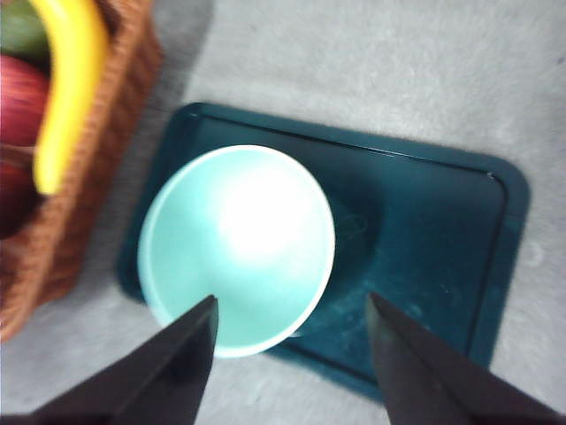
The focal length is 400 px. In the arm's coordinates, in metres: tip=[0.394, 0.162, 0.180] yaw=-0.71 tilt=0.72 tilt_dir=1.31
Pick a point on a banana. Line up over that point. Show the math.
Banana: pixel (67, 89)
Where the gripper would land: (371, 315)
Error right in the image ≈ -0.206 m
Error up in the image ≈ 0.159 m
Image right, in the arm's axes = (cos(yaw), sin(yaw)) = (cos(-0.71), sin(-0.71)) = (0.758, -0.652)
Image up, in the arm's axes = (-sin(yaw), cos(yaw)) = (0.652, 0.758)
Move = error right × image right + error up × image up = -0.206 × (0.758, -0.652) + 0.159 × (0.652, 0.758) = (-0.052, 0.255) m
Goal = tip + move = (0.394, 0.162) + (-0.052, 0.255) = (0.342, 0.417) m
Distance to move = √((-0.052)² + 0.255²) = 0.260 m
Lined up already (within 0.02 m)? 0.260 ≥ 0.02, so no
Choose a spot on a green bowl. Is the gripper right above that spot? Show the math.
Green bowl: pixel (236, 248)
Where the gripper would land: (371, 315)
Error right in the image ≈ -0.096 m
Error up in the image ≈ 0.047 m
Image right, in the arm's axes = (cos(yaw), sin(yaw)) = (cos(-0.71), sin(-0.71)) = (0.758, -0.652)
Image up, in the arm's axes = (-sin(yaw), cos(yaw)) = (0.652, 0.758)
Move = error right × image right + error up × image up = -0.096 × (0.758, -0.652) + 0.047 × (0.652, 0.758) = (-0.042, 0.098) m
Goal = tip + move = (0.394, 0.162) + (-0.042, 0.098) = (0.352, 0.260) m
Distance to move = √((-0.042)² + 0.098²) = 0.107 m
Lined up (within 0.02 m)? 0.107 ≥ 0.02, so no
